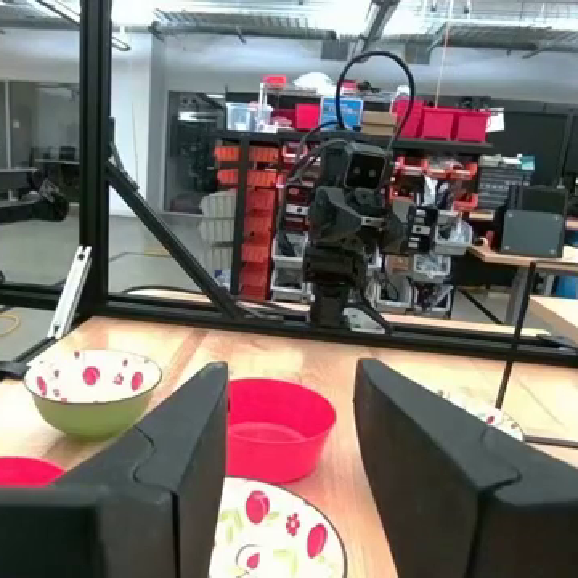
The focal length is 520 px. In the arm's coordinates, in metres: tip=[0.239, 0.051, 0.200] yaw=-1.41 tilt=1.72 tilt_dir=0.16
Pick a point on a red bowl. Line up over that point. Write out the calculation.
Red bowl: pixel (275, 426)
Where the gripper would land: below the picture
Error right in the picture ≈ 0.036 m
Error up in the picture ≈ 0.357 m
Picture right, in the arm's axes = (cos(yaw), sin(yaw)) = (cos(-1.41), sin(-1.41)) = (0.160, -0.987)
Picture up, in the arm's axes = (-sin(yaw), cos(yaw)) = (0.987, 0.160)
Move = error right × picture right + error up × picture up = 0.036 × (0.160, -0.987) + 0.357 × (0.987, 0.160) = (0.358, 0.022) m
Target = tip + move = (0.239, 0.051) + (0.358, 0.022) = (0.597, 0.073) m
Distance to move = √(0.358² + 0.022²) = 0.359 m
Already lined up (within 0.02 m)? 0.359 ≥ 0.02, so no
